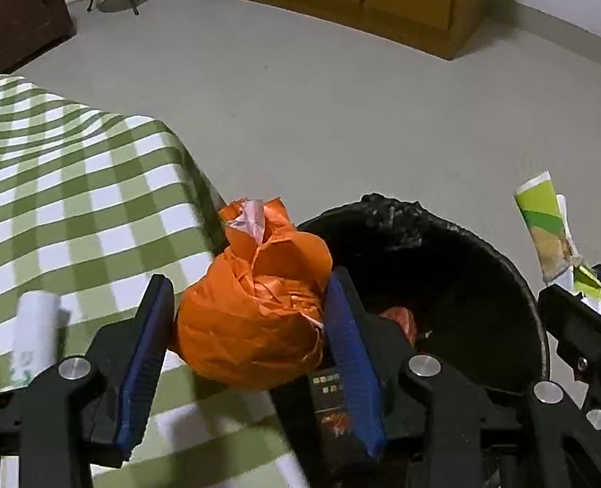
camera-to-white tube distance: 13.1 centimeters
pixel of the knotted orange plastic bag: (x=253, y=311)
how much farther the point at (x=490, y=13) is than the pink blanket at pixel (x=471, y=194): Not found
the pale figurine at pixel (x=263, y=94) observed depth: No pale figurine visible
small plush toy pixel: No small plush toy in view
